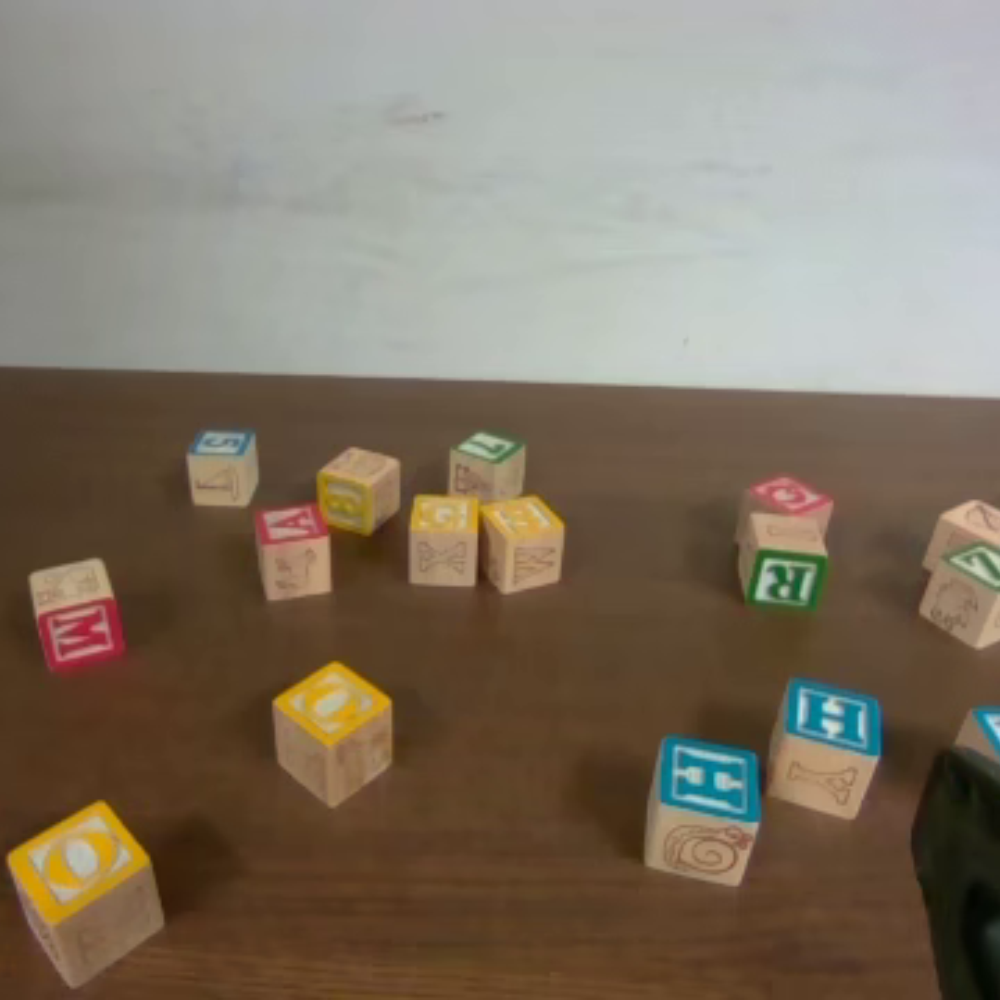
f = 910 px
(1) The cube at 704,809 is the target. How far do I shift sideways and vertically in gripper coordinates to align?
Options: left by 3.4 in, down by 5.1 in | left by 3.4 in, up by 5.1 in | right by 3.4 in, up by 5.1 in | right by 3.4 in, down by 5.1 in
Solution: right by 3.4 in, down by 5.1 in
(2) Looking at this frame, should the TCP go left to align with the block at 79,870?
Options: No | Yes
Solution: Yes
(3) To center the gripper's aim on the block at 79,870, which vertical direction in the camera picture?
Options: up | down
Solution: down
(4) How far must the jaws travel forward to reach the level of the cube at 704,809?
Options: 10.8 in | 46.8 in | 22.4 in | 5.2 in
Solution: 5.2 in
